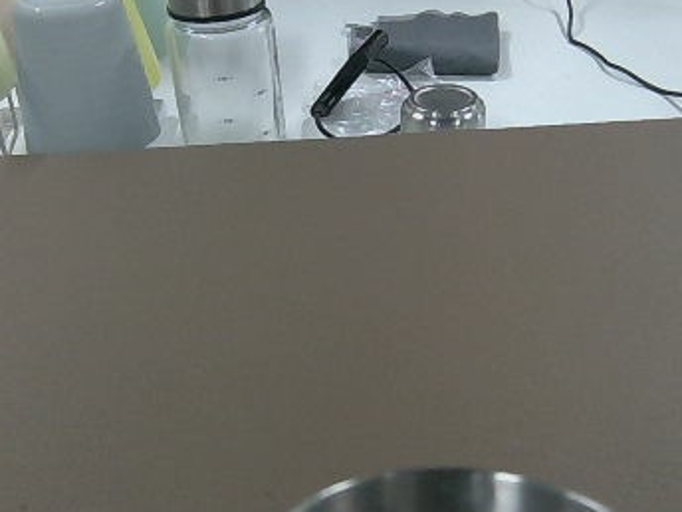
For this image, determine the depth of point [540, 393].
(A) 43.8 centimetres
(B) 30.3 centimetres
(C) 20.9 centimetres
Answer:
B
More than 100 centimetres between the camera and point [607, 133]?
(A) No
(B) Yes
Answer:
A
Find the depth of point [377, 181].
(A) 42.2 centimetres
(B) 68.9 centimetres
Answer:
A
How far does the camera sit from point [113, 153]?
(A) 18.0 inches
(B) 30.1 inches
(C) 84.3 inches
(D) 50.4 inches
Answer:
A
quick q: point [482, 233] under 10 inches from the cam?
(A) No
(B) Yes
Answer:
A
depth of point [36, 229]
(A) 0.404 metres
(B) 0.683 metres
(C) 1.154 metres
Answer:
A
